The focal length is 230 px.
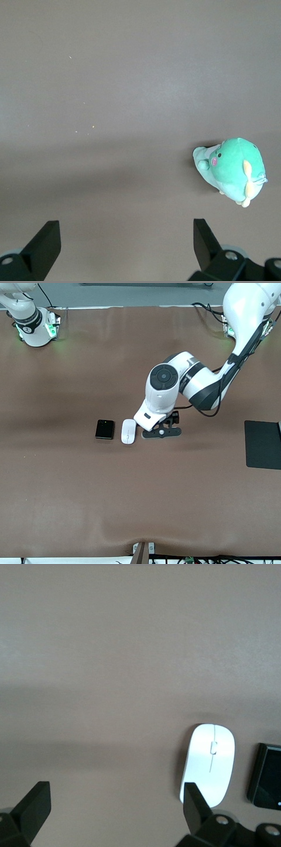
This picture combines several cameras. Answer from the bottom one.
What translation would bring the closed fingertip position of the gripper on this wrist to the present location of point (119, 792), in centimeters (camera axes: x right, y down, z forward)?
(-1.1, 5.1, 13.8)

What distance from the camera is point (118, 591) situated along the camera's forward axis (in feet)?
0.88

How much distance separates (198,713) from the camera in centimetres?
29.2

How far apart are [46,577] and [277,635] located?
286 mm

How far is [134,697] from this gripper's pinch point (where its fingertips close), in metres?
0.14

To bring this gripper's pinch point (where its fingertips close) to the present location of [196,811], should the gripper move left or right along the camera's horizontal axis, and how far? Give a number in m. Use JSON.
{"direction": "right", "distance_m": 0.047}

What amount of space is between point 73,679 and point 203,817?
8.63 inches

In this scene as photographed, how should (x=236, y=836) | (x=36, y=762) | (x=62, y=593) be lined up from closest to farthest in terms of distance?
(x=236, y=836), (x=62, y=593), (x=36, y=762)

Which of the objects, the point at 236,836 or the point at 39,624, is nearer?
the point at 236,836

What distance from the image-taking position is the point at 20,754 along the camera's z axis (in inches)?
11.31

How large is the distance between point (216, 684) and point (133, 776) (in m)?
0.16

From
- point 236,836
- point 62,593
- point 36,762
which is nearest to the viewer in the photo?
point 236,836

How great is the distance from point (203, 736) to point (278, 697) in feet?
0.37

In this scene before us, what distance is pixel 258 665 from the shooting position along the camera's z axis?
288 millimetres

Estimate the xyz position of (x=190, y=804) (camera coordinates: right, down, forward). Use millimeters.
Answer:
(29, 58, 134)

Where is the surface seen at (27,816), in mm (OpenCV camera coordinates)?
(-59, 58, 115)

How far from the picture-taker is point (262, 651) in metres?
0.29

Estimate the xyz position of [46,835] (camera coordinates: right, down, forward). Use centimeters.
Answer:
(-13.0, 17.8, 30.4)

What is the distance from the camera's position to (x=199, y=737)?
28.0 cm

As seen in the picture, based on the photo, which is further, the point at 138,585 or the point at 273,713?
the point at 273,713

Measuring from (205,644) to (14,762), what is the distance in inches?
11.30

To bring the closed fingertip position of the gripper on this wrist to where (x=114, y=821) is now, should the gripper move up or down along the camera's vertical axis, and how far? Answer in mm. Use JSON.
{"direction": "down", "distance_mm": 93}

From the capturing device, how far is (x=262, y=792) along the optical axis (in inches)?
11.72

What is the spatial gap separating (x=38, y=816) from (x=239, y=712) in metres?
0.26

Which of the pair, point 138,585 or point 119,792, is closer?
point 138,585

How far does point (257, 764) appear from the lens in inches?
11.83

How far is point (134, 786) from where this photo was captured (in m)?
0.30
